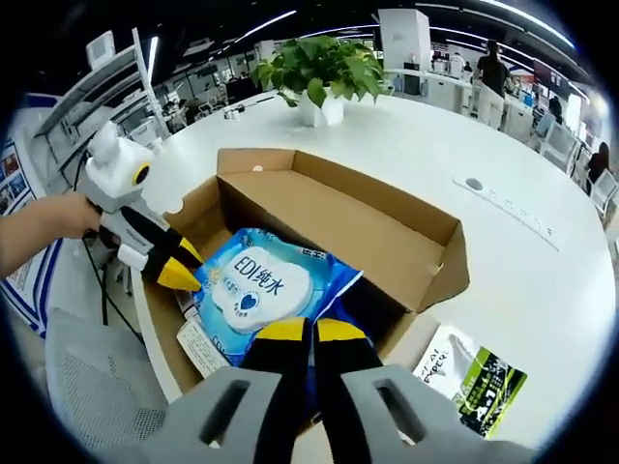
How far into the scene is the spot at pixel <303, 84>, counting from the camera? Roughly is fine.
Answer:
44 cm
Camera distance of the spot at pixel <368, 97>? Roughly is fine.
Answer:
80 cm
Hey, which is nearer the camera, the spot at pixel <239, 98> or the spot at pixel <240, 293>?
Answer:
the spot at pixel <240, 293>
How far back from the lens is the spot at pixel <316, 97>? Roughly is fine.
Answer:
41 cm
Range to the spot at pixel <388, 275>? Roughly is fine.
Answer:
14 cm
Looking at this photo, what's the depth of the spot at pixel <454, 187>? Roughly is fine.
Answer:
30 cm
